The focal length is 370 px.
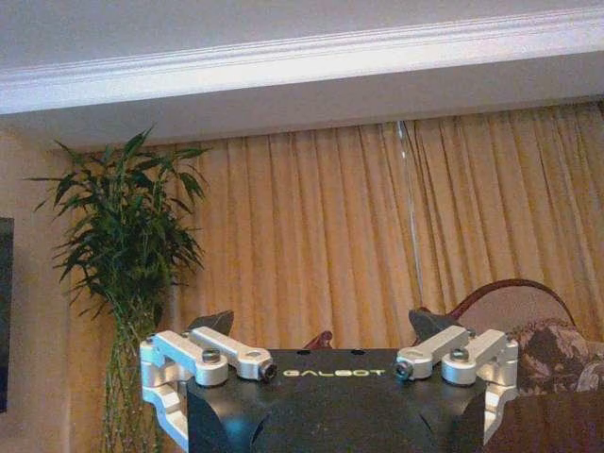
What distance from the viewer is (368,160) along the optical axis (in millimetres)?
2798

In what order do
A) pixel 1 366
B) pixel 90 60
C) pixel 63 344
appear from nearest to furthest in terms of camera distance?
pixel 1 366
pixel 90 60
pixel 63 344

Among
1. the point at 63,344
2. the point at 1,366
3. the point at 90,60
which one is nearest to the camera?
the point at 1,366

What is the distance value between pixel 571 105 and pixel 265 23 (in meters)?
2.458

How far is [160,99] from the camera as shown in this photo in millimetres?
2112

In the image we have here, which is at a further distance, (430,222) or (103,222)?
(430,222)

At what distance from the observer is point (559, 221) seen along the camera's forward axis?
8.867 ft

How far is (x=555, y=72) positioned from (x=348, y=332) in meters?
2.087

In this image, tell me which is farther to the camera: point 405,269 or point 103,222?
point 405,269

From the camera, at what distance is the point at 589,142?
2794mm

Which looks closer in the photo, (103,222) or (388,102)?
(103,222)

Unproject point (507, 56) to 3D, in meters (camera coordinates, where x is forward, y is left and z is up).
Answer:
(2.045, -1.126, 0.971)

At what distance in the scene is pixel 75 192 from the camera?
253.2 cm

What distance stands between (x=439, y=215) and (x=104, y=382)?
2.625 meters

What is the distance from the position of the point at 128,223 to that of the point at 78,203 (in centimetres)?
28.3

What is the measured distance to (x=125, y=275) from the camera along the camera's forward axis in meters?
1.941

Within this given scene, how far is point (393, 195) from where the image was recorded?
2736 mm

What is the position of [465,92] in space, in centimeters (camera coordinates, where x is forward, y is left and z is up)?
(239.2, -104.6, 89.5)

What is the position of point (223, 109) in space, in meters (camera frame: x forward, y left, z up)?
(2.299, 0.501, 0.758)

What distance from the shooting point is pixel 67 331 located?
2.602 metres

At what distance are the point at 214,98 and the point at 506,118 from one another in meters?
2.199

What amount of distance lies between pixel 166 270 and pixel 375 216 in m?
1.496

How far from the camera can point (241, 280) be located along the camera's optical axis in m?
2.670
